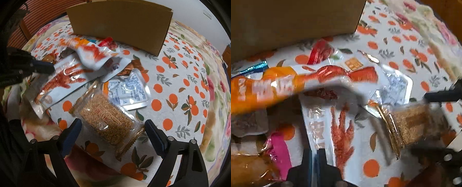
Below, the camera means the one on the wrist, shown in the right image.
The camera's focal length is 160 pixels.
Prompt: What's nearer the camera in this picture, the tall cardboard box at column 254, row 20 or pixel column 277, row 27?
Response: The tall cardboard box at column 254, row 20 is closest.

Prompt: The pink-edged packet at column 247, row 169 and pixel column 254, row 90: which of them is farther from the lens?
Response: Farther: pixel column 254, row 90

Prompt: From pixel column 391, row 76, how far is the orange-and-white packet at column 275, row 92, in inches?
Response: They're about 6.3 inches apart.

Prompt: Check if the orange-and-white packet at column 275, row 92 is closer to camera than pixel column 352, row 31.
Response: yes

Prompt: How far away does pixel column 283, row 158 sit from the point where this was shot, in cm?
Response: About 14.1 centimetres from the camera.

